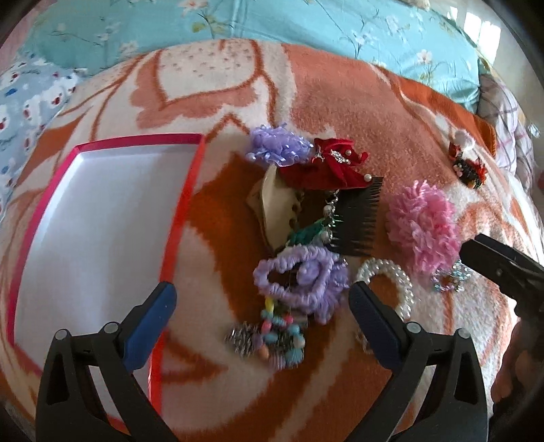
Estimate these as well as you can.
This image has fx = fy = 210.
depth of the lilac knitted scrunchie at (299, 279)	15.1 centimeters
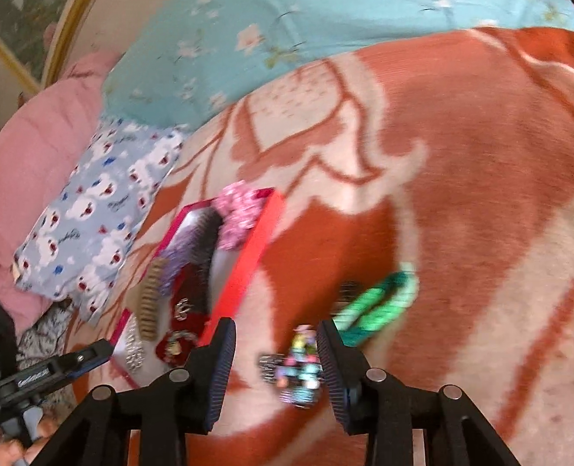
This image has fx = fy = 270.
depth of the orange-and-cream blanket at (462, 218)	18.8 centimeters
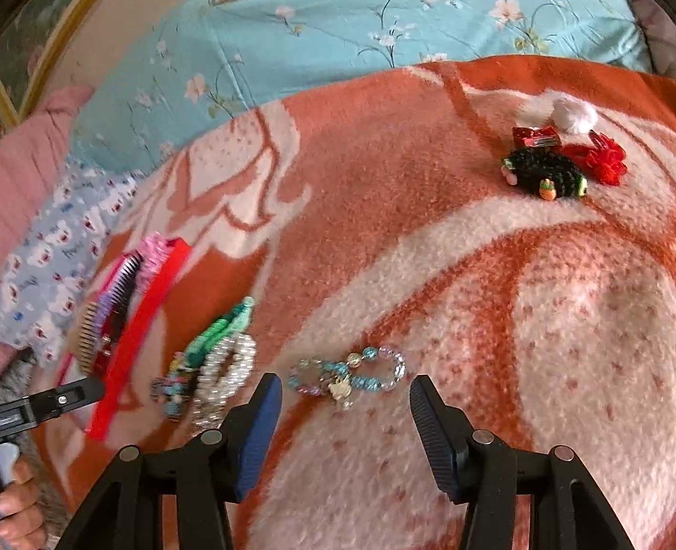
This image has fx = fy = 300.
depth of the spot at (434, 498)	9.1 centimeters
